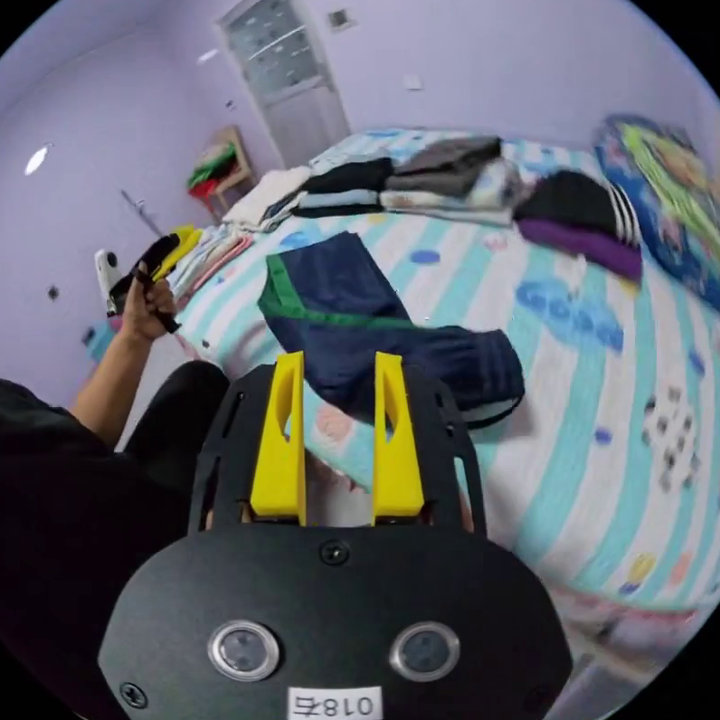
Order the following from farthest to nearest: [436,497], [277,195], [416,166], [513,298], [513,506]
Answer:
[277,195]
[416,166]
[513,298]
[513,506]
[436,497]

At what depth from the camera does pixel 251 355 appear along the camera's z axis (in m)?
0.503

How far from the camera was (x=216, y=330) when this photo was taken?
0.577 meters

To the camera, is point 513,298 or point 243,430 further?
point 513,298

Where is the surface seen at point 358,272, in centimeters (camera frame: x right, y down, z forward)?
(-0.1, -18.1, 51.4)

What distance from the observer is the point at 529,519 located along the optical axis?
0.253m

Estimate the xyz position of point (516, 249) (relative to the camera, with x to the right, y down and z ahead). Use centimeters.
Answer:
(35.4, -24.4, 48.7)

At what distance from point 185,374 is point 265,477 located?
551 mm

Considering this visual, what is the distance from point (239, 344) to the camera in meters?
0.530

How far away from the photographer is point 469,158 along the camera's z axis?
1.671ft

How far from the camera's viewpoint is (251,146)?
1.691 m

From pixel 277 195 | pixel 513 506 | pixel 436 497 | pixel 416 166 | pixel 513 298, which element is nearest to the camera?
pixel 436 497

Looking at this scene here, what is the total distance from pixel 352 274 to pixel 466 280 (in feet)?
0.760

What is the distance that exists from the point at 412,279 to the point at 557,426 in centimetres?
37.2

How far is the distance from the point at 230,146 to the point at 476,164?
230.5cm

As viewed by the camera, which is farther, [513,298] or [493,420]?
[513,298]

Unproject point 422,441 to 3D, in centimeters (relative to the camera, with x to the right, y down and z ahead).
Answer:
(2.0, 2.6, 7.8)

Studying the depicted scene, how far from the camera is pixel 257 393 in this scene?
0.089 m

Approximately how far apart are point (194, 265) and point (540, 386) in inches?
35.55

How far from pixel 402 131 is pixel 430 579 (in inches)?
69.46

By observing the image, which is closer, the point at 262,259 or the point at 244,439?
the point at 244,439

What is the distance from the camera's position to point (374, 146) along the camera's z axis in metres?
1.025

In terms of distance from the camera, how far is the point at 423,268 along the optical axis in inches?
20.42
